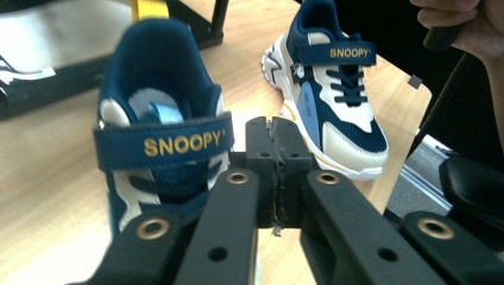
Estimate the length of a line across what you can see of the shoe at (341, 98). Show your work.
Actual span ≈ 17.2 cm
Edges: (290, 29), (386, 159)
Span in pixels = √((386 - 290)² + (159 - 29)²) = 162 px
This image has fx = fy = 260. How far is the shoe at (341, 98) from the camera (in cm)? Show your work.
Distance from the camera = focal length × actual span / span in pixels = 260 × 17.2 / 162 = 27.6 cm
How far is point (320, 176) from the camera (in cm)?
7.5
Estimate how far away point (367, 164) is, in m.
0.234
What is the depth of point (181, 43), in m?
0.169
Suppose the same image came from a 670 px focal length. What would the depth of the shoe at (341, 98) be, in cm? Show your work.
Distance from the camera = focal length × actual span / span in pixels = 670 × 17.2 / 162 = 71.1 cm
